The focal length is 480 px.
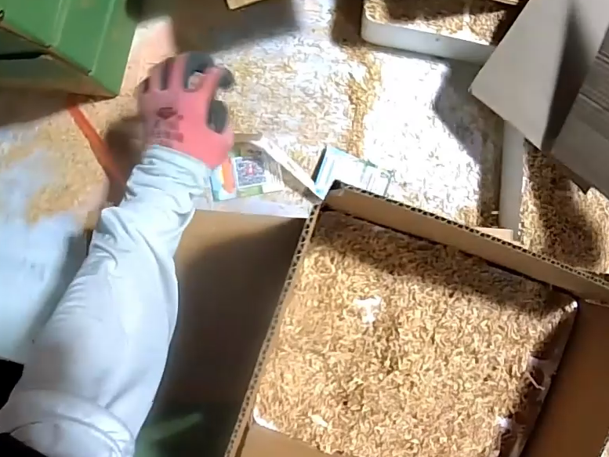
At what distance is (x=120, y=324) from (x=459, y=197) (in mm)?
428

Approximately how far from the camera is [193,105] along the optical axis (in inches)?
16.07

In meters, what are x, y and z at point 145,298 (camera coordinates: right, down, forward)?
(-0.122, 0.054, 0.355)

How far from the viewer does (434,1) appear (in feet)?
1.683

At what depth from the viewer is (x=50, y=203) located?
22.62 inches

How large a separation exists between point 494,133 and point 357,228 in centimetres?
31.9

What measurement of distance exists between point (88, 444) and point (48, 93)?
499mm

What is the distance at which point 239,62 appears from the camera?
0.583m

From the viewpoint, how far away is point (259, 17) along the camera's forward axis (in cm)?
58.1

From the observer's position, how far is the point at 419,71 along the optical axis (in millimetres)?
585

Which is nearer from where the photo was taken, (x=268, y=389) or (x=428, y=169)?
(x=268, y=389)

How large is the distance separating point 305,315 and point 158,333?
0.113 m

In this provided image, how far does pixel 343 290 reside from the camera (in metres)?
0.371

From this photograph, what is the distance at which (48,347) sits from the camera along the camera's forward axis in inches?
11.26

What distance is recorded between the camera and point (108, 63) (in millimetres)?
522

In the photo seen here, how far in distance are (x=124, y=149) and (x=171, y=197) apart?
0.246 meters

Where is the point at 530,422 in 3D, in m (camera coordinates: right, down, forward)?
(0.204, 0.165, 0.365)

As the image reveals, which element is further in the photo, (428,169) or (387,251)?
(428,169)

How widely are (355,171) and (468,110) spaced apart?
6.86 inches

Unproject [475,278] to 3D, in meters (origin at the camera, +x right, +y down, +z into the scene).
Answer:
(0.138, 0.038, 0.368)
